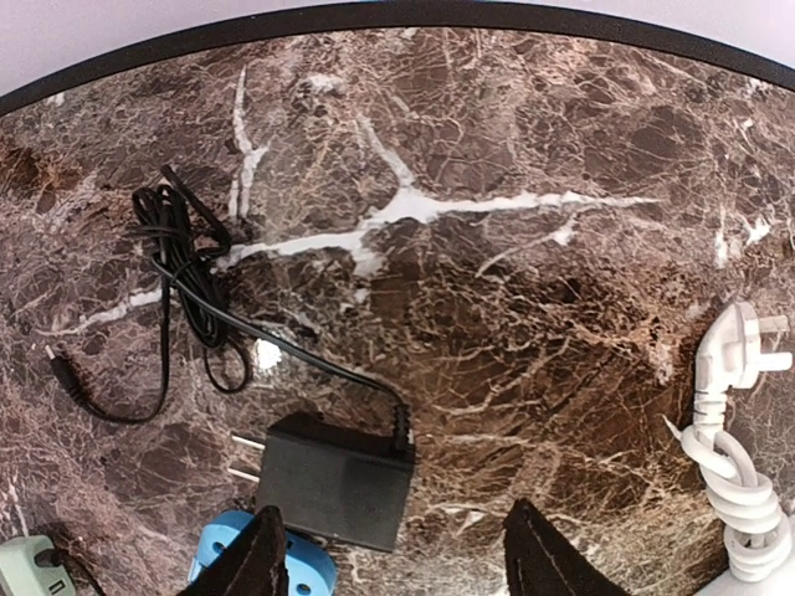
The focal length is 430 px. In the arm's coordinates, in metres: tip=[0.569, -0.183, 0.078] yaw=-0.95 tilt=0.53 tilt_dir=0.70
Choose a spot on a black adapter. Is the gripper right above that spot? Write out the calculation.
Black adapter: at (337, 477)
Going straight down, the gripper lands at: (401, 485)
Error right in the image: about -0.020 m
Error up in the image: about 0.002 m
Image right, in the arm's axes = (cos(yaw), sin(yaw)) = (cos(-0.95), sin(-0.95)) = (0.582, -0.813)
Image up, in the arm's axes = (-sin(yaw), cos(yaw)) = (0.813, 0.582)
Move = error right * image right + error up * image up = -0.020 * (0.582, -0.813) + 0.002 * (0.813, 0.582) = (-0.010, 0.017) m
New position = tip + move = (0.569, -0.183) + (-0.010, 0.017) = (0.559, -0.166) m
Length of the move = sqrt((-0.010)^2 + 0.017^2) = 0.01972 m
Lined up (within 0.02 m)? 0.01972 < 0.02, so yes
